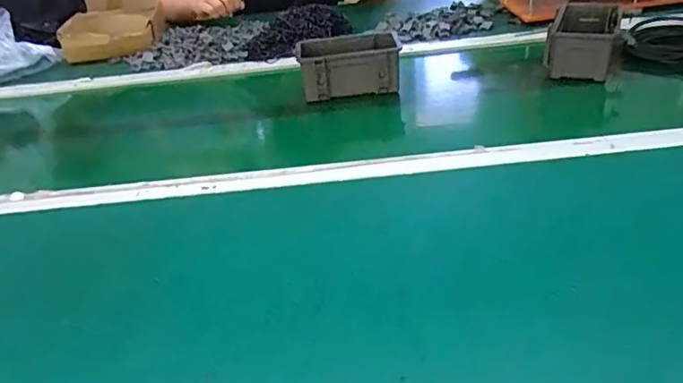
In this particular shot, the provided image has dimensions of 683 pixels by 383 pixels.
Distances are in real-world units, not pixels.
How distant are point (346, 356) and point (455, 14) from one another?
0.83 m

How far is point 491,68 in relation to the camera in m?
1.17

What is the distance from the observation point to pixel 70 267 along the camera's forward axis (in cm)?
59.0

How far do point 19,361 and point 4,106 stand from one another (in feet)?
2.81

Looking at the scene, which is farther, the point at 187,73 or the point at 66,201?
the point at 187,73

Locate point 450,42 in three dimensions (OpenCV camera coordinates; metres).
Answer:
(0.216, -0.296, 1.040)

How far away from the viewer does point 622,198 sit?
23.43 inches

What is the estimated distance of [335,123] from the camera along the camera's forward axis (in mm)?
923

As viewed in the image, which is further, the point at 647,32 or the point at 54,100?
the point at 54,100

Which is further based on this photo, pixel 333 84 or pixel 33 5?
pixel 33 5

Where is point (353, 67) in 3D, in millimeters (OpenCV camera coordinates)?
(20, -203, 858)

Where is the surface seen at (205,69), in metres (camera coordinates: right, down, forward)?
(-0.268, -0.242, 1.038)

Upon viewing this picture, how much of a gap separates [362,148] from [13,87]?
0.79 meters

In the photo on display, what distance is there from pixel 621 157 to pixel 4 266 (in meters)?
0.75

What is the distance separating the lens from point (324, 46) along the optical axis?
2.996 ft

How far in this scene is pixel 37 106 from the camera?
121.7cm

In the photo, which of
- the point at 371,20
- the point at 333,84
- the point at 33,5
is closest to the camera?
the point at 333,84

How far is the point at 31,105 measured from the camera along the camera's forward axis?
1.20 m

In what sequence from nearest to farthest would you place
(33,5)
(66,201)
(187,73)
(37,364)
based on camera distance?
(37,364) < (66,201) < (187,73) < (33,5)

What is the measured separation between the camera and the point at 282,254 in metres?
0.65

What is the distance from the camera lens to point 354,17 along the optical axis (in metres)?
1.19

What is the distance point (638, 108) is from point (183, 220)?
2.613 feet

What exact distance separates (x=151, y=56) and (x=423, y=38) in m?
0.57
